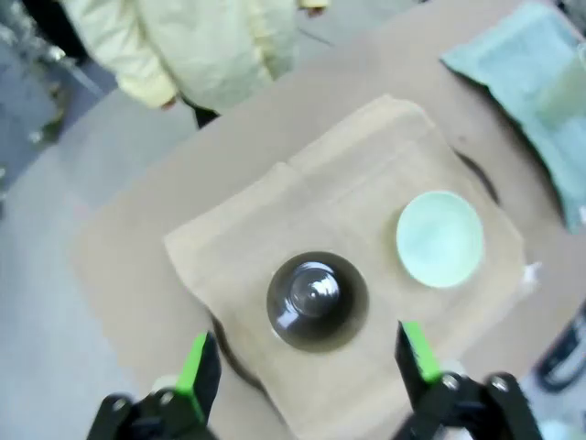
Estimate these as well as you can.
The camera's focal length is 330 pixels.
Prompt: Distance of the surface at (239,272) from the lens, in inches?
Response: Around 16.6 inches.

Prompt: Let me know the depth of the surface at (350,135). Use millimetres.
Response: Roughly 455 millimetres.

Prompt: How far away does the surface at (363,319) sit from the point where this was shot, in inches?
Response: Looks like 10.3 inches.

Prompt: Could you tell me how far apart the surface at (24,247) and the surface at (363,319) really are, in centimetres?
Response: That's roughly 180.7 centimetres.

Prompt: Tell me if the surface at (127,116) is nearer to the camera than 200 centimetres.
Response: yes

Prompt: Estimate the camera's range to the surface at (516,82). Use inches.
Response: Maybe 18.0 inches.

